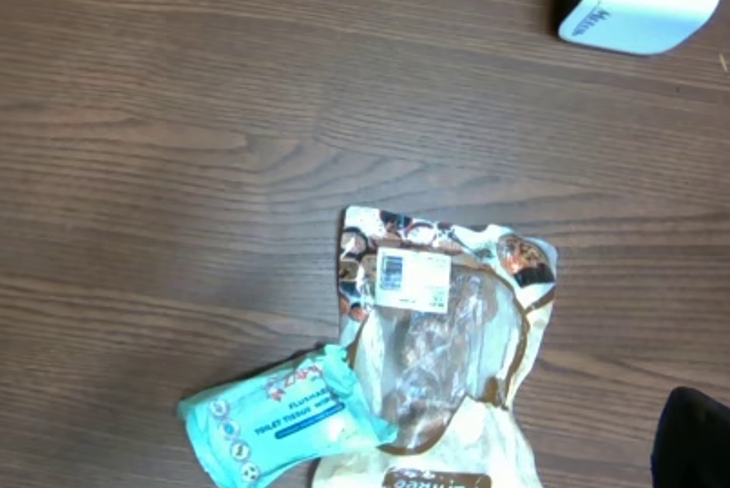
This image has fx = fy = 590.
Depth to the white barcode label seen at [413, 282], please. That's 39.7cm.
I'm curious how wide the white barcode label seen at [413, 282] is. 4.6cm or so.
